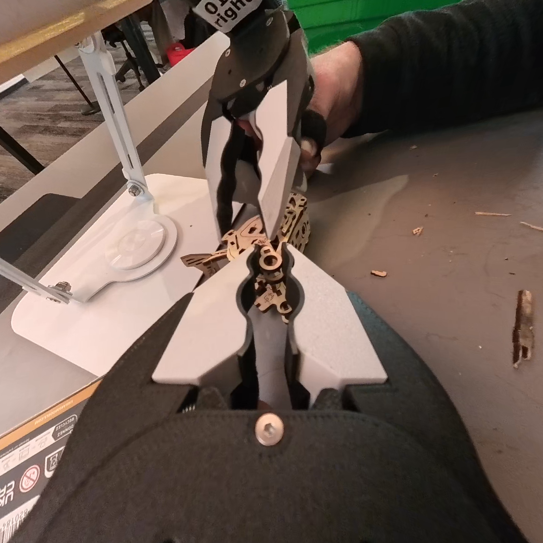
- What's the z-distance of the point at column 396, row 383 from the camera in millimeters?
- 62 mm.
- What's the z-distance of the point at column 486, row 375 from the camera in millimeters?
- 141 mm.
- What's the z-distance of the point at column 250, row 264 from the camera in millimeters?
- 115 mm.
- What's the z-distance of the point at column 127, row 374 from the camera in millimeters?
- 64 mm.
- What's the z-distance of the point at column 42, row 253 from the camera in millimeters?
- 262 mm.
